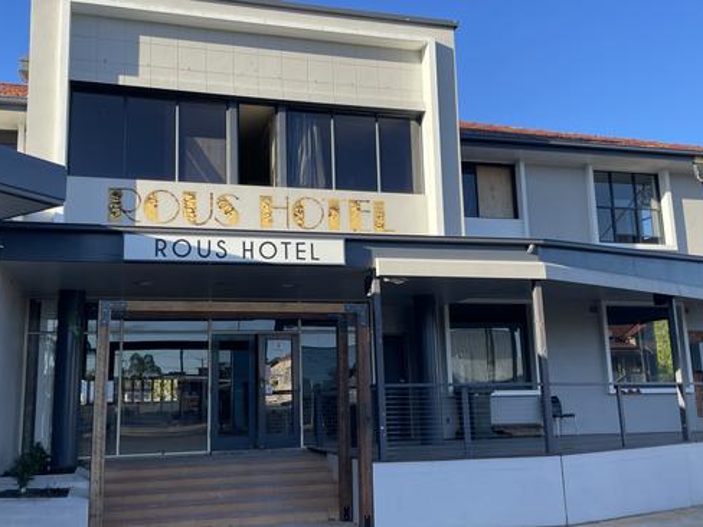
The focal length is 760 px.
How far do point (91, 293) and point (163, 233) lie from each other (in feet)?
11.4

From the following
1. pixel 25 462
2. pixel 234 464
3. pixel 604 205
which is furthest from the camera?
pixel 604 205

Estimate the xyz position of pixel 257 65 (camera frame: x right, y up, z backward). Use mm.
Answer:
(-1564, 3280, -12491)

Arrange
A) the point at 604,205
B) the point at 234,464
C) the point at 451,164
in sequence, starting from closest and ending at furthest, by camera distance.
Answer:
the point at 234,464 < the point at 451,164 < the point at 604,205

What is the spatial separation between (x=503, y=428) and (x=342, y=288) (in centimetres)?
404

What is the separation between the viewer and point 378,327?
9.86 metres

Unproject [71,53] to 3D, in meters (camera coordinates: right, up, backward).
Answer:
(-4.32, 3.23, -11.49)

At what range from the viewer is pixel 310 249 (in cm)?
1006

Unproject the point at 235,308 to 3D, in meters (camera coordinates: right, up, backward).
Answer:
(-1.45, -0.57, -9.42)

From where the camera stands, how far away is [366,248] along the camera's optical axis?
34.2ft

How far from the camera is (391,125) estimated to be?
13.3m

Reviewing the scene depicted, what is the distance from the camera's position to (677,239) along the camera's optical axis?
15992 millimetres

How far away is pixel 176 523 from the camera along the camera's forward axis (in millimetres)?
9647

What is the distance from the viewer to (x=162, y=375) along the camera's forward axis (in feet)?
42.4

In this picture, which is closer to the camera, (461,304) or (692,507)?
(692,507)

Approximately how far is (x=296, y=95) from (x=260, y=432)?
5.80 meters

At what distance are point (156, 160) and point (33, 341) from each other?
151 inches

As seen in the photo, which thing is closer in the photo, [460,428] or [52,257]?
[52,257]

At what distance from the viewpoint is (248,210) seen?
1187 cm

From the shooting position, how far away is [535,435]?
1358 cm

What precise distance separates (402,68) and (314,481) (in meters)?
7.17

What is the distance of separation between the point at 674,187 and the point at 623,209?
129 cm
